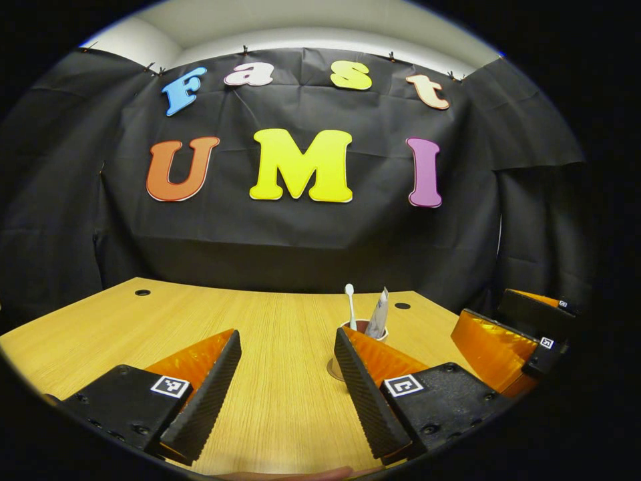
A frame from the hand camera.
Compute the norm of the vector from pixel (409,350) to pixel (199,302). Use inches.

~20.5 inches

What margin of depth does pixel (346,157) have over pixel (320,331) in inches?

~10.0 inches

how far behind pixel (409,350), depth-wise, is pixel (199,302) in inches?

~5.7 inches

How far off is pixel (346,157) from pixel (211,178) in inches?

~18.0 inches

